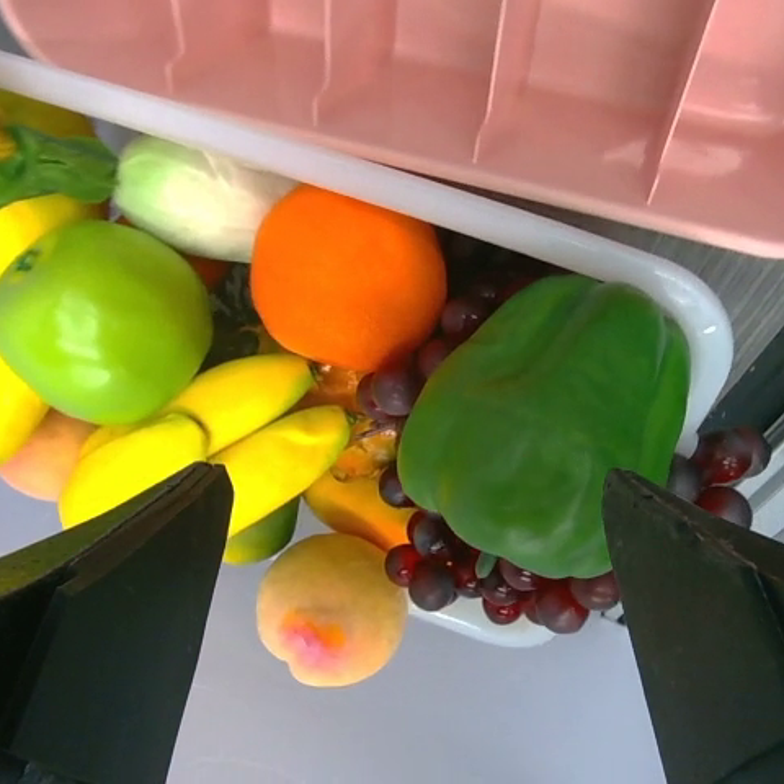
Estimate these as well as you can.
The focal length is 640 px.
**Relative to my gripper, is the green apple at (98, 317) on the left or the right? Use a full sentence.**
To line up with the green apple at (98, 317), the gripper must shift left.

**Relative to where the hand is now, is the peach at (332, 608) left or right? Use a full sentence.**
Relative to my fingers, the peach at (332, 608) is on my left.

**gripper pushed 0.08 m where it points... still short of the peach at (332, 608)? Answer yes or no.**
no

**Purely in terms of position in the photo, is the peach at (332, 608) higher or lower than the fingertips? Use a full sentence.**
The peach at (332, 608) is lower in the photo.

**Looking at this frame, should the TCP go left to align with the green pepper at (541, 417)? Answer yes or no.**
no

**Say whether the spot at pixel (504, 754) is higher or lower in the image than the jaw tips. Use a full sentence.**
The spot at pixel (504, 754) is lower in the image.

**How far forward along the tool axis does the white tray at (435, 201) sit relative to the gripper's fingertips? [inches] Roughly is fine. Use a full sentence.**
Looking down the gripper's axis, the fingertips are behind the white tray at (435, 201) by 4 in.

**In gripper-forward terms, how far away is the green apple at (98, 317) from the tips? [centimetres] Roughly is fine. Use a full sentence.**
Moving straight along its axis, the tool tip reaches the level of the green apple at (98, 317) after 9 cm.

